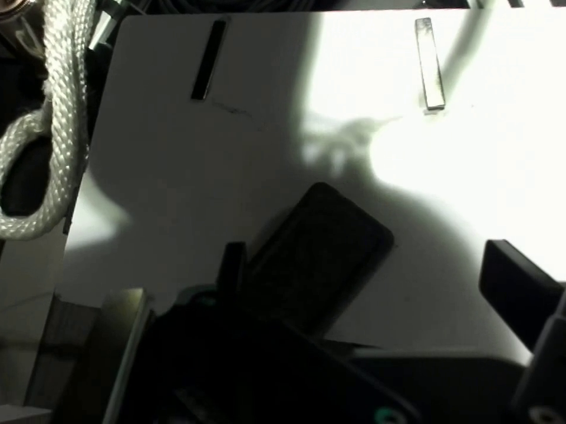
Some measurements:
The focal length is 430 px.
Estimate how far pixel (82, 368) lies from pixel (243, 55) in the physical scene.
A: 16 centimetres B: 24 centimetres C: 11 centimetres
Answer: B
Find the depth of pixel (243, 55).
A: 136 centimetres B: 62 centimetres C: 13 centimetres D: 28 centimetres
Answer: D
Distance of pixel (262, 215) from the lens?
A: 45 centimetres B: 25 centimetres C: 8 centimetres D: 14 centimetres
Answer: B
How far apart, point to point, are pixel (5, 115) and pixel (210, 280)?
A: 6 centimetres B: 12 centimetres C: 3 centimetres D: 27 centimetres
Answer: D
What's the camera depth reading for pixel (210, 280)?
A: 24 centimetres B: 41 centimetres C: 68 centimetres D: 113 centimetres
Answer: A
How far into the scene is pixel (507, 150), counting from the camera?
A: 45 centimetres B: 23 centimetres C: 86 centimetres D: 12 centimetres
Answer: B
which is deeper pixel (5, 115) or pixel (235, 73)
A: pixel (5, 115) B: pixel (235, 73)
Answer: A
